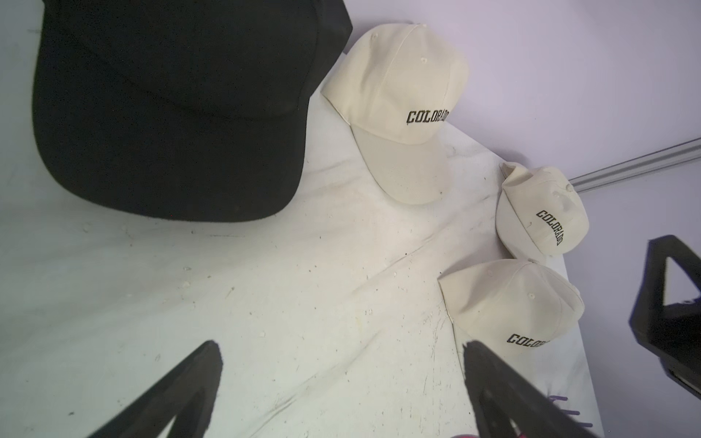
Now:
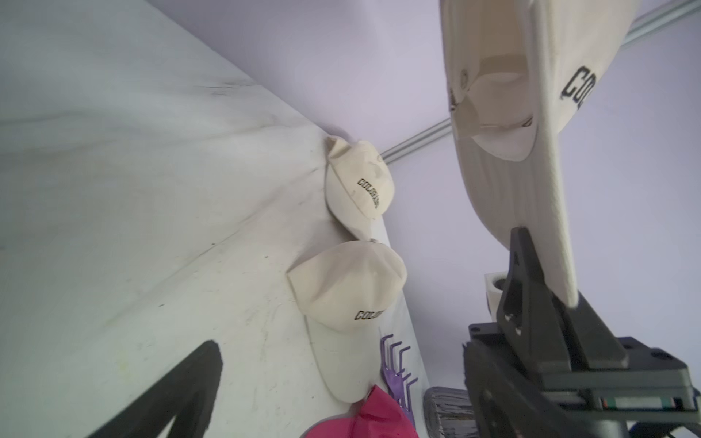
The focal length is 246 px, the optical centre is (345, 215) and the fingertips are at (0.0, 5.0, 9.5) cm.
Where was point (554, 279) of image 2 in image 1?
out of view
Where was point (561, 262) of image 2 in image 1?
out of view
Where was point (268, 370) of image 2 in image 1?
[435, 368]
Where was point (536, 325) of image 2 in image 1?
out of view
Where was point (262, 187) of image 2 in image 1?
[441, 212]
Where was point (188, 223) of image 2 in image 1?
[393, 235]
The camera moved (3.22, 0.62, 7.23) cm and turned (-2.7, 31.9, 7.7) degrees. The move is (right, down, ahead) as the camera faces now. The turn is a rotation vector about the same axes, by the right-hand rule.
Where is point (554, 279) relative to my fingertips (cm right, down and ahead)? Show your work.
Same point in image 1: out of view, so can't triangulate
Estimated depth ≈ 14.8 cm
Right of the camera ≈ 12.7 cm
Down from the camera ≈ 3.6 cm
Offset = (right, down, depth) − fingertips = (12.7, 3.6, 14.8) − (0.0, 5.0, 9.5) = (12.7, -1.4, 5.3) cm
Between the fingers? no
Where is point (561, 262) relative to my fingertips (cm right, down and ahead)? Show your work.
Same point in image 1: out of view, so can't triangulate
Estimated depth ≈ 14.1 cm
Right of the camera ≈ 12.5 cm
Down from the camera ≈ 2.5 cm
Offset = (right, down, depth) − fingertips = (12.5, 2.5, 14.1) − (0.0, 5.0, 9.5) = (12.5, -2.5, 4.6) cm
Between the fingers? no
